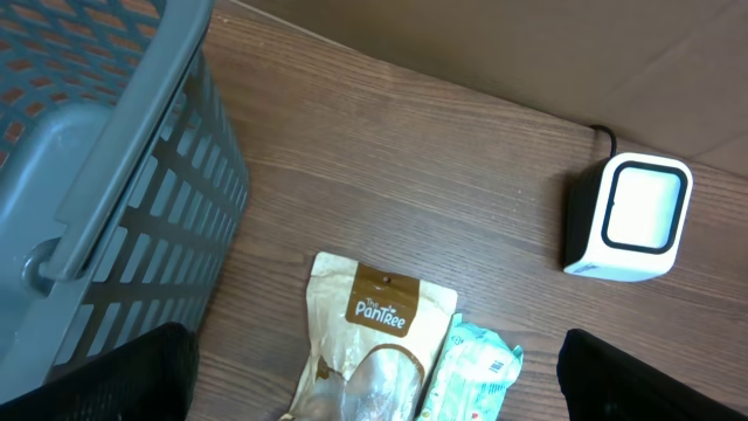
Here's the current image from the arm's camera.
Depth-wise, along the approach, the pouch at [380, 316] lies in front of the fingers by 8.5in.
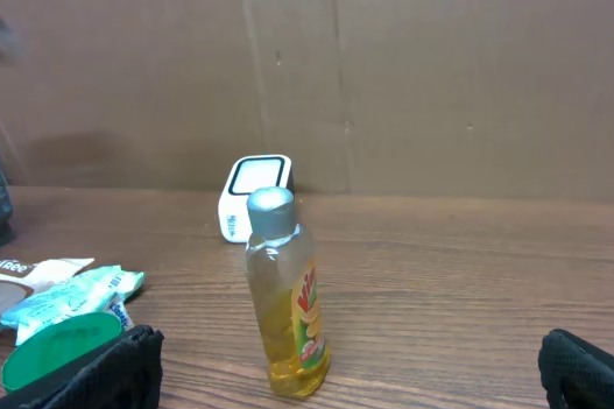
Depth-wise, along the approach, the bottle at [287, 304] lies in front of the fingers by 5.3in.
